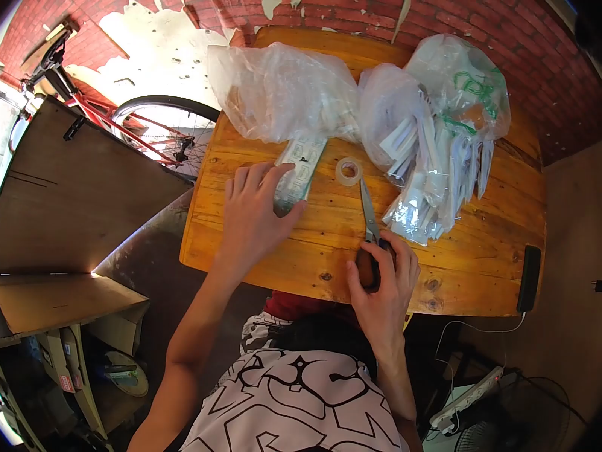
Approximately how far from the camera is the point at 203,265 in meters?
0.372

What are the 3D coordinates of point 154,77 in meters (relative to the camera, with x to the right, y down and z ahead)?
(-0.586, -0.605, 0.652)

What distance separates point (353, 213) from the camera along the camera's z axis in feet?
1.228

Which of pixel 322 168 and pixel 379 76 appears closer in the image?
pixel 379 76

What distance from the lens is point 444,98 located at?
10.52 inches

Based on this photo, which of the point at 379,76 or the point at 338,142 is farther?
the point at 338,142

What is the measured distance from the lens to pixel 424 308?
355 millimetres

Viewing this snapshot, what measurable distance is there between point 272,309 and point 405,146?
0.426 meters

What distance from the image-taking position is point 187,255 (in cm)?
37.2

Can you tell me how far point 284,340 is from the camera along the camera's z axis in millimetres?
444

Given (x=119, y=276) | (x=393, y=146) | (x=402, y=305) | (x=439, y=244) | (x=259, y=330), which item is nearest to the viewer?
(x=402, y=305)

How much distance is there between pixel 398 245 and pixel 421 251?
0.092m

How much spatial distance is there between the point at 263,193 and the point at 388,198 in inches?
8.32

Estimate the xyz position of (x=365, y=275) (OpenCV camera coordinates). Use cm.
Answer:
(10.5, 8.1, 36.1)

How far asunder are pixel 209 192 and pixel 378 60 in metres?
0.460

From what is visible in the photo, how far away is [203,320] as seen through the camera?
0.998 feet

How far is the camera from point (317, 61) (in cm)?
28.9

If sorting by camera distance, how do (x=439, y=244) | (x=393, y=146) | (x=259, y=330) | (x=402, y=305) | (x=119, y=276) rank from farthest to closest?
(x=119, y=276)
(x=259, y=330)
(x=439, y=244)
(x=393, y=146)
(x=402, y=305)

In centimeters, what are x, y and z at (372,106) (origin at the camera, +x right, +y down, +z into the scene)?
(10.7, -17.7, 30.1)

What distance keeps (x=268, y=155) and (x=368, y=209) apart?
0.194 m

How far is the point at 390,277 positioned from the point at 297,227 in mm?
167

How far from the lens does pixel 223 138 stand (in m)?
0.395

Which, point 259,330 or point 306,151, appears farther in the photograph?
point 259,330
